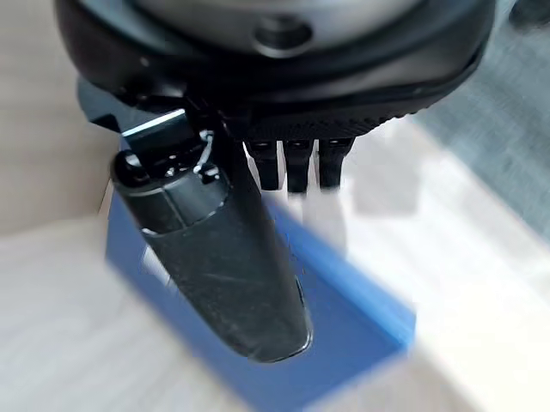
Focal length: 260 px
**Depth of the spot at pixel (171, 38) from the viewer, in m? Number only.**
0.044

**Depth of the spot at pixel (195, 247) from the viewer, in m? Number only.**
0.065

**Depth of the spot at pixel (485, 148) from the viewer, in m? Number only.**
0.531

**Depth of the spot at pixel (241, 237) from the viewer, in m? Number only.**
0.068

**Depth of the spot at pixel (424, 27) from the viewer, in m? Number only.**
0.042

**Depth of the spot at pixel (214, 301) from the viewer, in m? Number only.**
0.075

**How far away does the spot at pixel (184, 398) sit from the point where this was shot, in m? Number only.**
0.288

